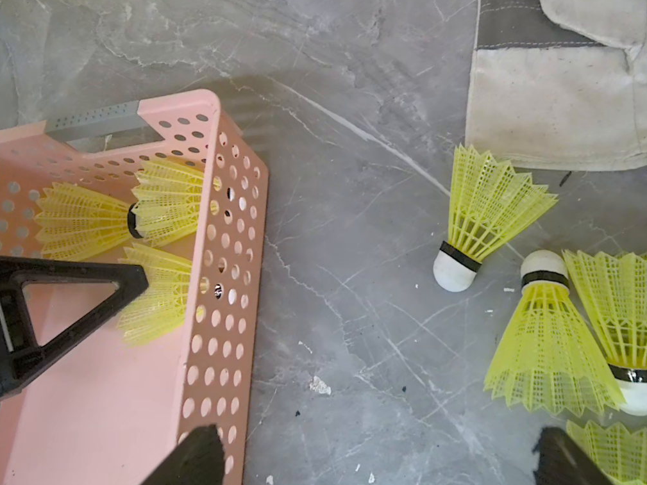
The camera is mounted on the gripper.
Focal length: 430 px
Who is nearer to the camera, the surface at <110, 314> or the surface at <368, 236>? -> The surface at <110, 314>.
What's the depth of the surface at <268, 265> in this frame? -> Approximately 12.9 in.
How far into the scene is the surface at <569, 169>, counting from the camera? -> I'd say 10.6 in.
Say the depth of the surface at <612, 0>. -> 11.1 in from the camera.
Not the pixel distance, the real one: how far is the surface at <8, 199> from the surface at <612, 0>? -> Roughly 18.7 in in a straight line.
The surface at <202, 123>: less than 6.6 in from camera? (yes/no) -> no
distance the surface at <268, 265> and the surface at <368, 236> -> The distance is about 3.0 in.
